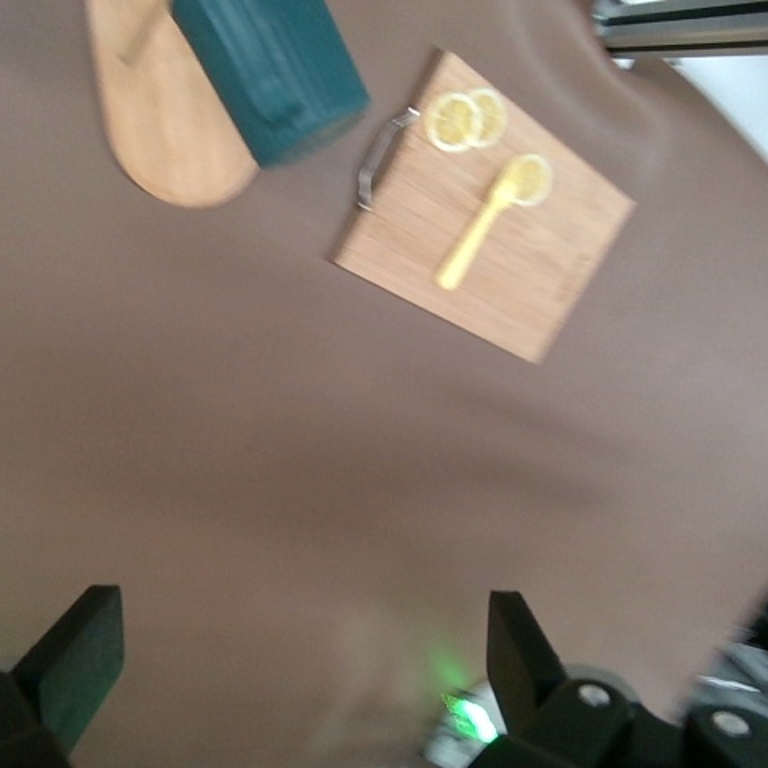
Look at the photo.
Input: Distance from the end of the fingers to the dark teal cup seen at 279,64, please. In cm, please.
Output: 27.2 centimeters
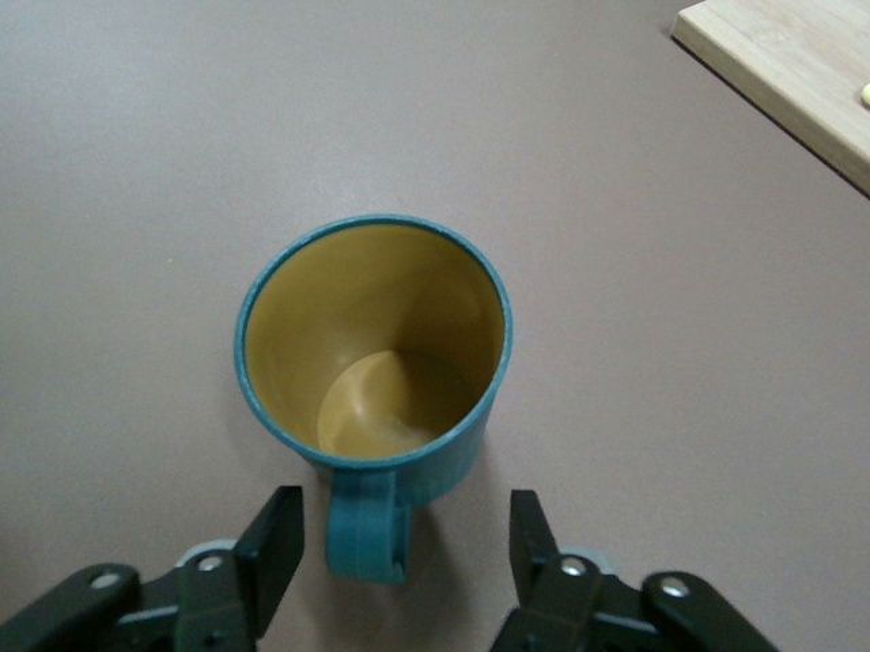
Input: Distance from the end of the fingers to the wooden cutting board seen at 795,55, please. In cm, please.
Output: 38.0 centimeters
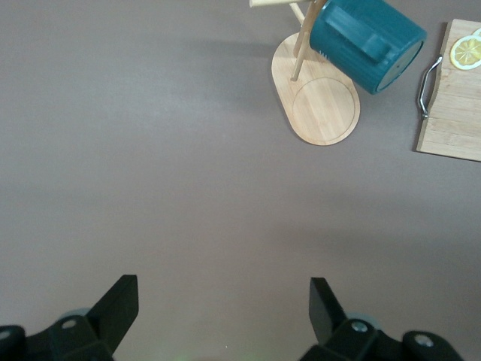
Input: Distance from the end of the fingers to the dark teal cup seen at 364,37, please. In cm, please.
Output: 27.2 centimeters
